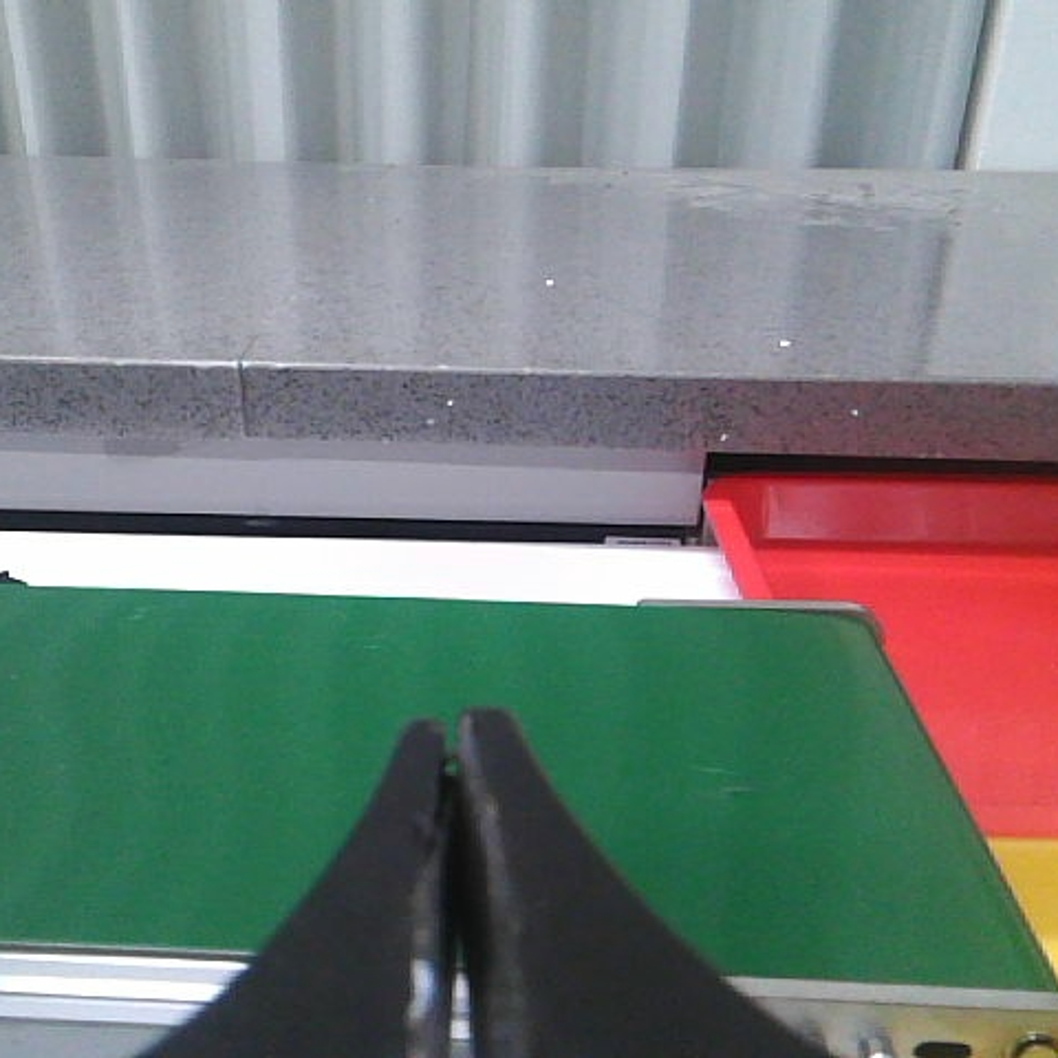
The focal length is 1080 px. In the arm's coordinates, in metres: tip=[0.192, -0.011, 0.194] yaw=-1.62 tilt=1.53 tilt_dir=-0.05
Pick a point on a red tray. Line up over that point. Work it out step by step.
Red tray: at (981, 640)
Where the gripper would land: below the picture
Error right in the picture ~ 0.229 m
Error up in the picture ~ 0.317 m
Picture right, in the arm's axes = (cos(yaw), sin(yaw)) = (cos(-1.62), sin(-1.62)) = (-0.049, -0.999)
Picture up, in the arm's axes = (-sin(yaw), cos(yaw)) = (0.999, -0.049)
Move = error right * picture right + error up * picture up = 0.229 * (-0.049, -0.999) + 0.317 * (0.999, -0.049) = (0.305, -0.244) m
New position = tip + move = (0.192, -0.011) + (0.305, -0.244) = (0.497, -0.255) m
Length of the move = sqrt(0.305**2 + (-0.244)**2) = 0.391 m
Lined up before the move (within 0.02 m)? 0.391 >= 0.02, so no
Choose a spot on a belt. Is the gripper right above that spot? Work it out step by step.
Belt: at (300, 761)
Where the gripper would land: below the picture
Error right in the picture ~ -0.041 m
Error up in the picture ~ 0.144 m
Picture right, in the arm's axes = (cos(yaw), sin(yaw)) = (cos(-1.62), sin(-1.62)) = (-0.049, -0.999)
Picture up, in the arm's axes = (-sin(yaw), cos(yaw)) = (0.999, -0.049)
Move = error right * picture right + error up * picture up = -0.041 * (-0.049, -0.999) + 0.144 * (0.999, -0.049) = (0.146, 0.034) m
New position = tip + move = (0.192, -0.011) + (0.146, 0.034) = (0.338, 0.023) m
Length of the move = sqrt(0.146**2 + 0.034**2) = 0.150 m
Lined up (within 0.02 m)? 0.150 >= 0.02, so no
